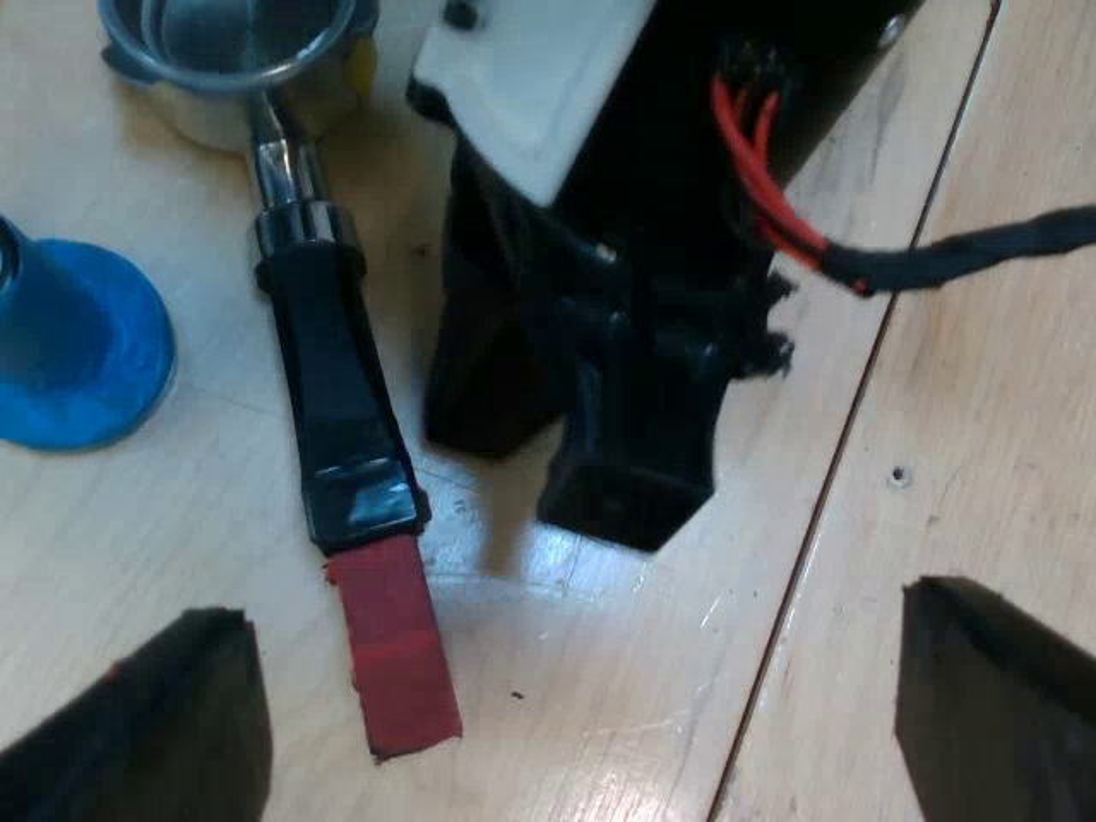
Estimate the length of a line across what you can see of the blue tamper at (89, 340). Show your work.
Actual span ≈ 4.9 cm
Edge pixels: (89, 244), (89, 449)
Span in pixels = 449 - 244 = 205 px
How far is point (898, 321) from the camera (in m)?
0.286
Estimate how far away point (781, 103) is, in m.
0.153
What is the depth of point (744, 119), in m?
0.154
